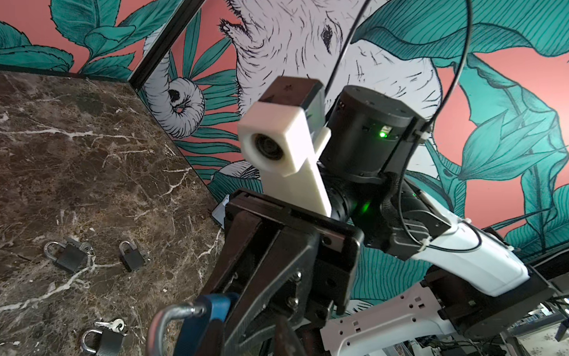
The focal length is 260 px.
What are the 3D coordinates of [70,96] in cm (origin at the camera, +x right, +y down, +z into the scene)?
(-46.1, -16.5, 50.1)

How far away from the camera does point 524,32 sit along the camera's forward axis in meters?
0.601

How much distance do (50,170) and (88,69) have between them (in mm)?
356

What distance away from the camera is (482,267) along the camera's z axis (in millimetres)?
330

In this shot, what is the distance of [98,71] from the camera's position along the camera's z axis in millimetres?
632

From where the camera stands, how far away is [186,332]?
0.119m

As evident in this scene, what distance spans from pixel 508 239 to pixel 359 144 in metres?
0.691

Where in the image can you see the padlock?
(193, 340)

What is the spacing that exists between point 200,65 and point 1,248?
2.005ft

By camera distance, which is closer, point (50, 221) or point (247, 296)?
point (247, 296)

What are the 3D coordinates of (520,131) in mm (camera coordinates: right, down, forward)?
(495, -93, 646)

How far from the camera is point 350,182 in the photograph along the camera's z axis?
0.788 ft

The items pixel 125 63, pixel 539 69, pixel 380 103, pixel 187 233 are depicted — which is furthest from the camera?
pixel 125 63

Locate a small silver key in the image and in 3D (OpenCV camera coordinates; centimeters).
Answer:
(112, 324), at (-24.4, 19.4, 33.5)

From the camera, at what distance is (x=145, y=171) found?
1.839 ft

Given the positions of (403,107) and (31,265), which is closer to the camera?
(403,107)

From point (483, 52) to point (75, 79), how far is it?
893mm

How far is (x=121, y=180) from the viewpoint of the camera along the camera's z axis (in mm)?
492

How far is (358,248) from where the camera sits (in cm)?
17.3
